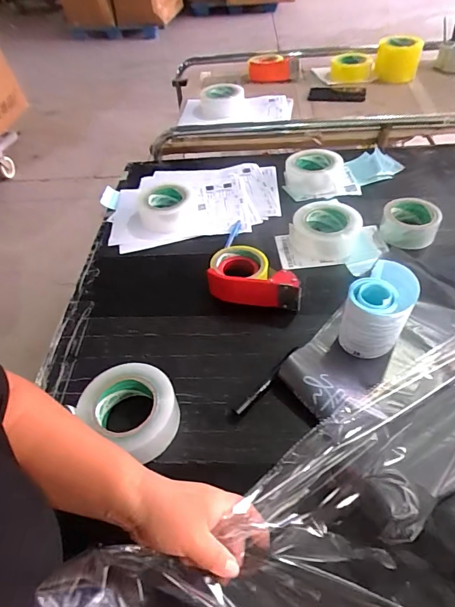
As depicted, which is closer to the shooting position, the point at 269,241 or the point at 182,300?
the point at 182,300

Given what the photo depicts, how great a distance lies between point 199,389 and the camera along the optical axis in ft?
1.878

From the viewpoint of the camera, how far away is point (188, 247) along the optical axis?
819 millimetres

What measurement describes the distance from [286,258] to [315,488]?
1.502ft

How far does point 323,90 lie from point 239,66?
0.313 meters

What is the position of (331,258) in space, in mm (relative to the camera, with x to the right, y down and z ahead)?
(196, -84, 741)

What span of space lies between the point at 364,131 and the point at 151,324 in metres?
0.776

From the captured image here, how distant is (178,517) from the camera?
1.168 feet

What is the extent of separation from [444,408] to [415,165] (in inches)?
26.68

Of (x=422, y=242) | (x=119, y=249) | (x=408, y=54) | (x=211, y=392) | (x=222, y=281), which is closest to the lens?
(x=211, y=392)

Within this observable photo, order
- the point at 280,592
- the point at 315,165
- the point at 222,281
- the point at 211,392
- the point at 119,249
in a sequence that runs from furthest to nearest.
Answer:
the point at 315,165 > the point at 119,249 > the point at 222,281 > the point at 211,392 > the point at 280,592

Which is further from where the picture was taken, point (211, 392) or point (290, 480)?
point (211, 392)

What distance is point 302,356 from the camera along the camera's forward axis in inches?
22.54

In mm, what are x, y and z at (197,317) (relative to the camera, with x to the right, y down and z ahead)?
(-50, 23, 666)

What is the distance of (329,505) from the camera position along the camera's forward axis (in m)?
0.396

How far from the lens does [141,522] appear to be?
357 mm

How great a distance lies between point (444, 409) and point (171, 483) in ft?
1.043

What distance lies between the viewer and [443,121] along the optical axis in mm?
999

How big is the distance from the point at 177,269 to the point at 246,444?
37.2cm

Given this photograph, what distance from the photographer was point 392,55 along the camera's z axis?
117.8cm

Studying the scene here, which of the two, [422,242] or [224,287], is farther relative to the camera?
[422,242]

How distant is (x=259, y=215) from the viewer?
0.857 meters

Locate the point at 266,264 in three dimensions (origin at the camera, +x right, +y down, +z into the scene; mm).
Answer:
(67, -67, 690)
